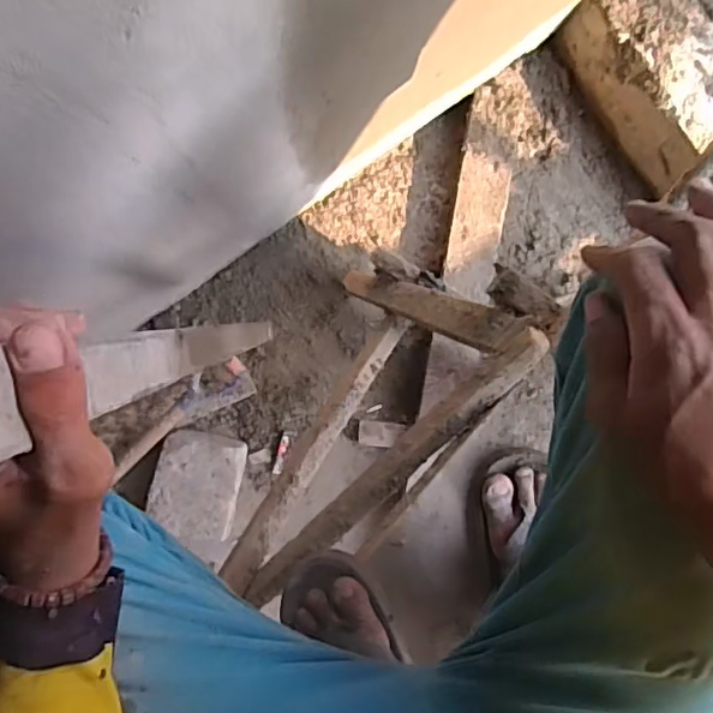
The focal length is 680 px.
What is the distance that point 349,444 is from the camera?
1.693 metres

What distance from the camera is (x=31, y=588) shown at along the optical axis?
0.897 feet

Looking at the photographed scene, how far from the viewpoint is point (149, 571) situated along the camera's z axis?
46.8 cm

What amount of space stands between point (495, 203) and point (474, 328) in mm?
911

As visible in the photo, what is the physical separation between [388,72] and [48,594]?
979 millimetres

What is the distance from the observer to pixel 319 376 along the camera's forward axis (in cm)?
173.5

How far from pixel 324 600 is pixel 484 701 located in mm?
304

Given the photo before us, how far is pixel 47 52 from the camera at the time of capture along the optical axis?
0.493 meters

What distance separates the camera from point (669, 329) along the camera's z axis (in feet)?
0.980

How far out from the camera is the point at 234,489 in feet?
5.428

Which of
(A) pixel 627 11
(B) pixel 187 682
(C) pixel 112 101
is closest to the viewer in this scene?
(B) pixel 187 682

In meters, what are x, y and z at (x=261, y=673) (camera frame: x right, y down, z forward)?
(-0.063, 0.210, 0.450)

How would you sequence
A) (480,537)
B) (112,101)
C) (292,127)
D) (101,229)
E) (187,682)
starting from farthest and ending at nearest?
(292,127) > (101,229) > (480,537) > (112,101) > (187,682)

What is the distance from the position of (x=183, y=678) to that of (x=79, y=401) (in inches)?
11.27

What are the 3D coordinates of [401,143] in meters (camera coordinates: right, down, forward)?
(0.114, -0.540, 1.726)

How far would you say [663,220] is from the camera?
331 mm

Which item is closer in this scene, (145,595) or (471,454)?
(145,595)

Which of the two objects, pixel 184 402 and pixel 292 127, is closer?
pixel 292 127

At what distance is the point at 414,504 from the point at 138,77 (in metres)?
0.501

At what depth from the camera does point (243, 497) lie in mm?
1721

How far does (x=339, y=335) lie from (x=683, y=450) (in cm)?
145.0

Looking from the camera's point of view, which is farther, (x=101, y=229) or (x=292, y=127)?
(x=292, y=127)

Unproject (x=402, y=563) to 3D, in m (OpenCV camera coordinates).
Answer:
(0.050, 0.222, 0.730)
